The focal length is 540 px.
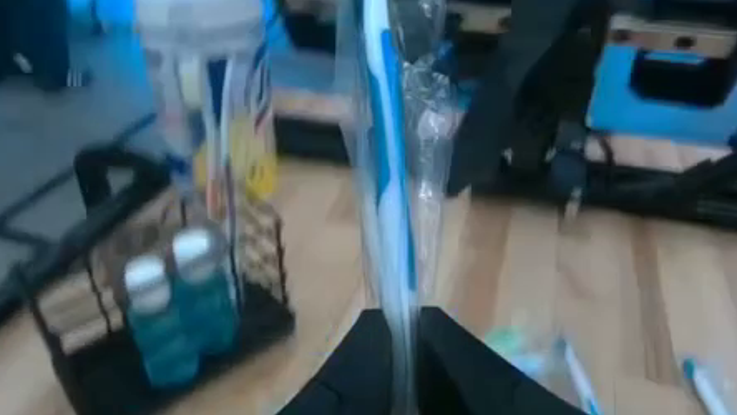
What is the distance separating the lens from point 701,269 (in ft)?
1.547

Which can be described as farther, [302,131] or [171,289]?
[302,131]

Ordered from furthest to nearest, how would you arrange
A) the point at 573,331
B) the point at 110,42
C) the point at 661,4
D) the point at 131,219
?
the point at 110,42 > the point at 131,219 > the point at 573,331 > the point at 661,4

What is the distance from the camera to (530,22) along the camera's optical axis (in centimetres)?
17.6

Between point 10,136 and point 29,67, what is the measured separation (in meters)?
0.868

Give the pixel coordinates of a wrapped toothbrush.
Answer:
(382, 143)

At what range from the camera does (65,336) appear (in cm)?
38.9

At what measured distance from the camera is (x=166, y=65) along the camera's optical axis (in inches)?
17.35

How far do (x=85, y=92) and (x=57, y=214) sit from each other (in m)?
1.204

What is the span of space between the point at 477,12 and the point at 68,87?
324.7 centimetres

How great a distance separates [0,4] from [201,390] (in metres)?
3.385

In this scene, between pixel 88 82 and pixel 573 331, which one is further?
pixel 88 82

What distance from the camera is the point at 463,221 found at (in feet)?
1.732

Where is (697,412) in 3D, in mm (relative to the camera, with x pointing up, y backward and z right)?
(-135, -349, 216)

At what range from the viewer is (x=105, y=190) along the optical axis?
22.66 inches

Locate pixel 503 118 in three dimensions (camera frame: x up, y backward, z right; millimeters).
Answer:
(27, -168, 42)

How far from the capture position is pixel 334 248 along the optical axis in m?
0.492

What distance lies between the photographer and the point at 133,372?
0.350 m
